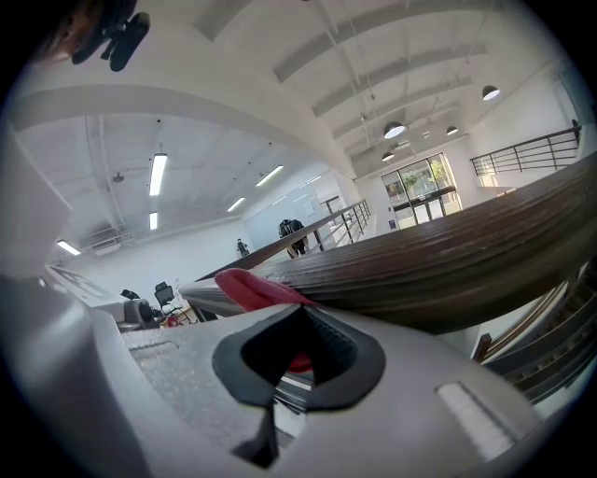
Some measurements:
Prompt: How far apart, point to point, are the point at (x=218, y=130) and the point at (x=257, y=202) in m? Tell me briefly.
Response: The distance from the point at (x=218, y=130) to the point at (x=257, y=202) is 3.52 m.

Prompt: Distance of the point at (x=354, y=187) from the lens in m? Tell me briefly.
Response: Relative to the camera, the point at (x=354, y=187) sits at a depth of 6.02 m.

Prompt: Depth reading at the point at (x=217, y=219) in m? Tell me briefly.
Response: The z-distance from the camera to the point at (x=217, y=219) is 5.71 m.

